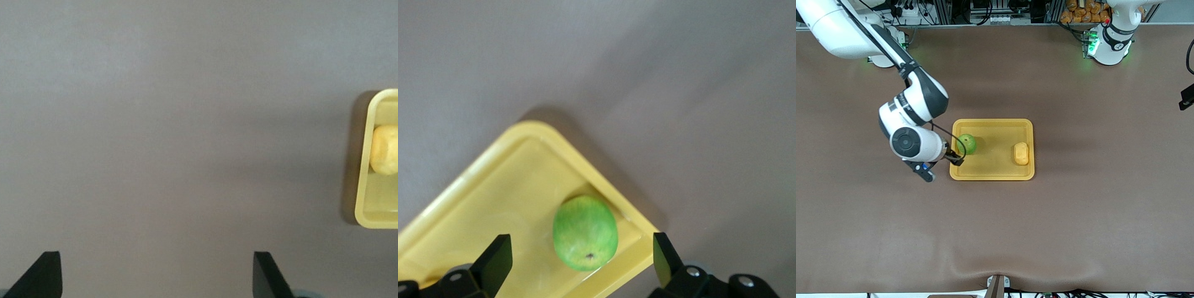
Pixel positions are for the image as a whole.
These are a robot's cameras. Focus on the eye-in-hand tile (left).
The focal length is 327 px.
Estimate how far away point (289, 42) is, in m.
0.549
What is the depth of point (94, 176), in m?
0.601
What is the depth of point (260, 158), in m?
0.590
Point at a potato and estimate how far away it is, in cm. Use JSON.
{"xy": [389, 150], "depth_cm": 54.8}
